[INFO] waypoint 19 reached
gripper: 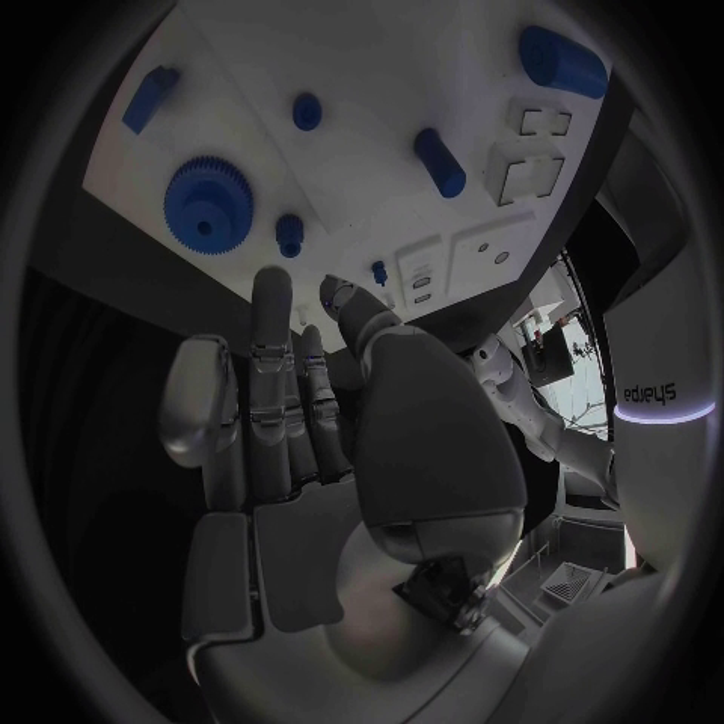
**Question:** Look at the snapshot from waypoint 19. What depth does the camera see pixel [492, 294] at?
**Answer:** 0.337 m

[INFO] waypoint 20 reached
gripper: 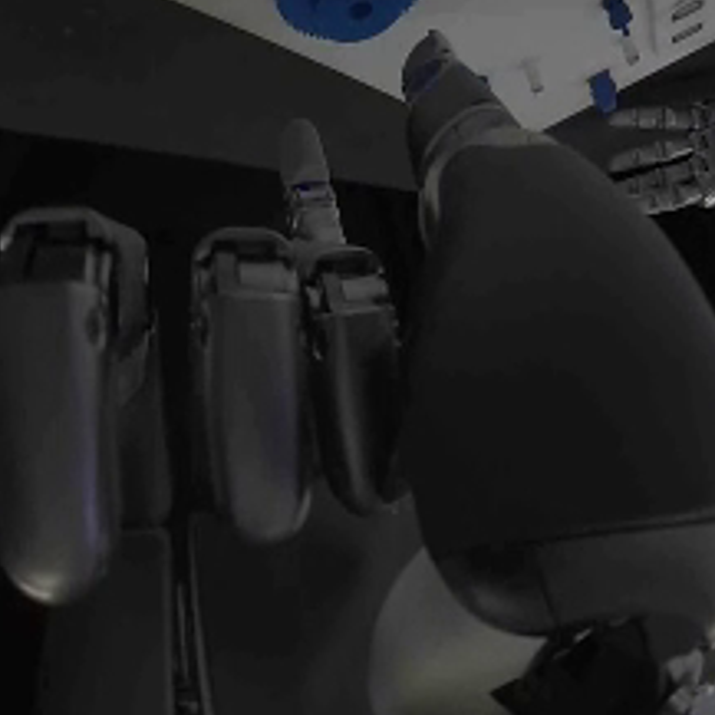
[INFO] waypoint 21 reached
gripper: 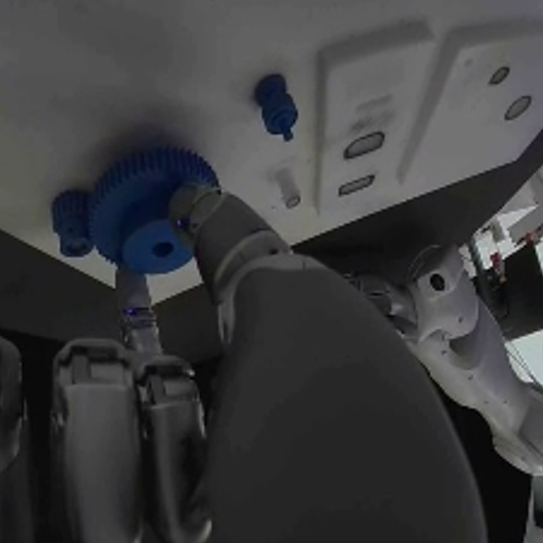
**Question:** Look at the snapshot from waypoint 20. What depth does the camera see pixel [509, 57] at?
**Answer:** 0.228 m

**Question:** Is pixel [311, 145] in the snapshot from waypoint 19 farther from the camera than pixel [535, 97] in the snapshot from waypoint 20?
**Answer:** no

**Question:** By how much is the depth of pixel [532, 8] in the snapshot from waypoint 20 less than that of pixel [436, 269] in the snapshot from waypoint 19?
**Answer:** 0.041 m

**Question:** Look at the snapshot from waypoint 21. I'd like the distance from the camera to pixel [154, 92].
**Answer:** 0.108 m

